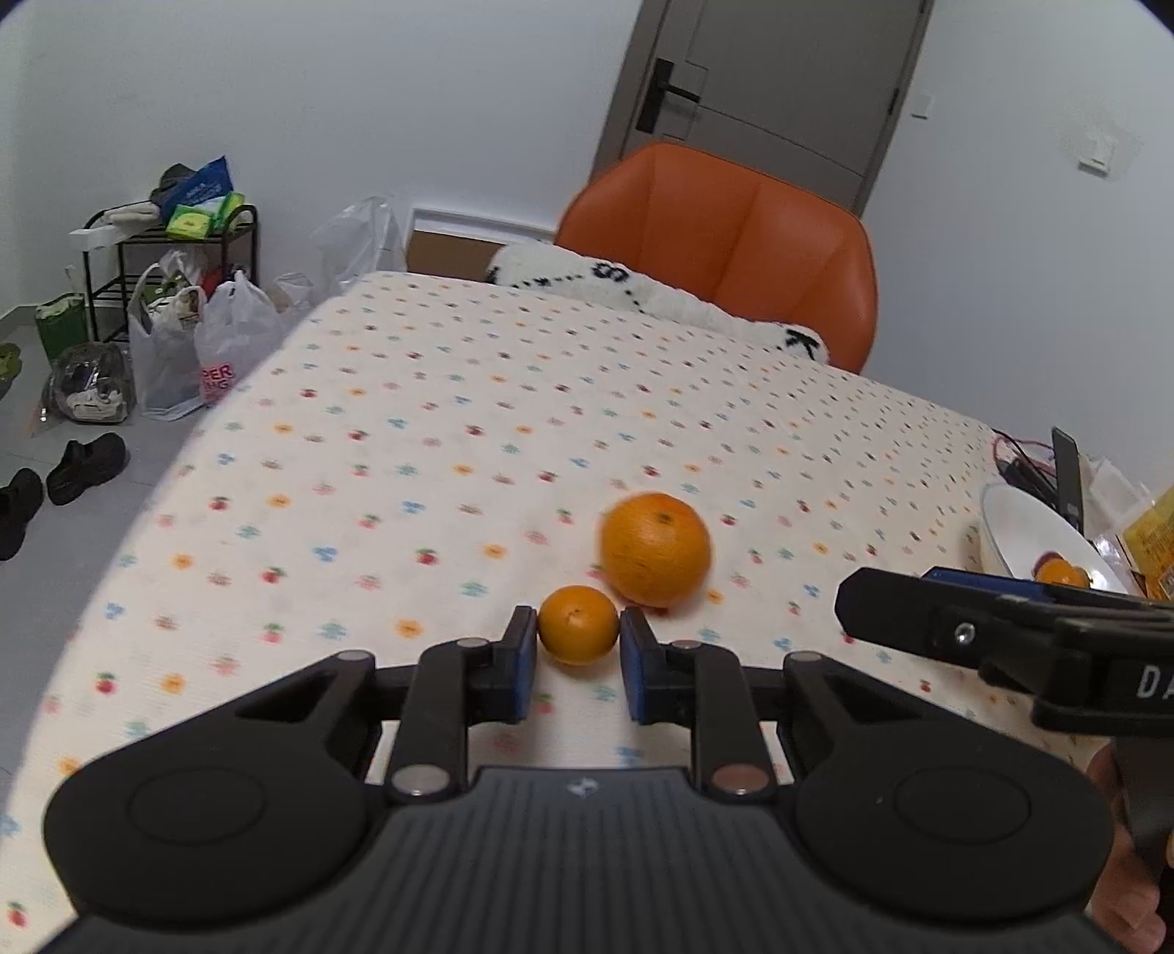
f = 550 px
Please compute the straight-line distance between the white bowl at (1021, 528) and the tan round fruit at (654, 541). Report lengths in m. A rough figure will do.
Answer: Around 0.32 metres
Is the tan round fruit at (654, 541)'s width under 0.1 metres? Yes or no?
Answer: Yes
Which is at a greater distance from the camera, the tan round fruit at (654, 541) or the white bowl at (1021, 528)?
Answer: The white bowl
